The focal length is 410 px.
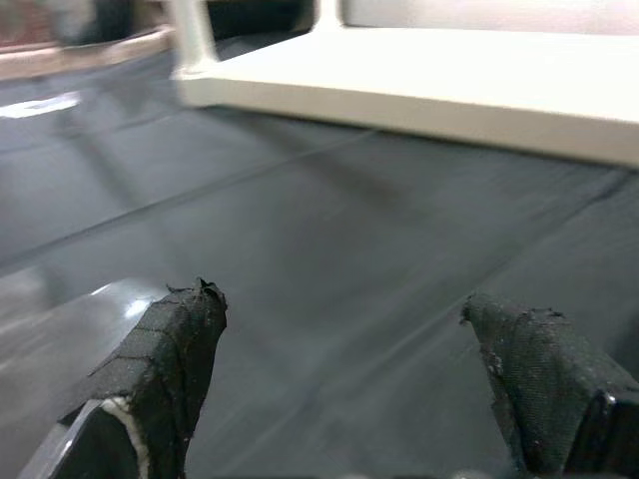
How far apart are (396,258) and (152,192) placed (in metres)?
0.192

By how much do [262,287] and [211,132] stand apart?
0.246 metres

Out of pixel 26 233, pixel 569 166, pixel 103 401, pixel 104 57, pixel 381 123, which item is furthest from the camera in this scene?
pixel 104 57

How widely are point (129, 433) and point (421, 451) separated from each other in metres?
0.104

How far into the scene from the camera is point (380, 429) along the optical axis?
143 mm

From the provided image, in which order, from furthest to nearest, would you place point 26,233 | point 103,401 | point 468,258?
point 26,233 → point 468,258 → point 103,401

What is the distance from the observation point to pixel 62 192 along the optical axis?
0.310 metres

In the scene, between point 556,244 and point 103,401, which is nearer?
point 103,401

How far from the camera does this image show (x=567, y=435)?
70 millimetres

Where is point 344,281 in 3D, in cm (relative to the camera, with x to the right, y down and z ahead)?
(1.1, 2.1, 21.0)

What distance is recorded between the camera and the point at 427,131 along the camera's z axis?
366mm

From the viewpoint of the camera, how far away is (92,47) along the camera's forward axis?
91.0 cm

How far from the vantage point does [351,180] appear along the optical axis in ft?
1.005

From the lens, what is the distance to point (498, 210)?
0.854 feet

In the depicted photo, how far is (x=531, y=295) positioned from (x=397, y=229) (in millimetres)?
84

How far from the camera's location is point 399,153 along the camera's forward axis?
342 millimetres

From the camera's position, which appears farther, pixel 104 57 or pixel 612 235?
pixel 104 57

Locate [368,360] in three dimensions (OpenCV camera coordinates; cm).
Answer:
(1.8, 4.9, 16.8)

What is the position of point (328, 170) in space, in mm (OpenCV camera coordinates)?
(4, -55, 321)

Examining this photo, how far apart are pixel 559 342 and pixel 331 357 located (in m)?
0.108

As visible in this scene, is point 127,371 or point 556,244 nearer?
point 127,371

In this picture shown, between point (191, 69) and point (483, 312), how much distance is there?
1.646ft

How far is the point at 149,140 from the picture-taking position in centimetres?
39.1
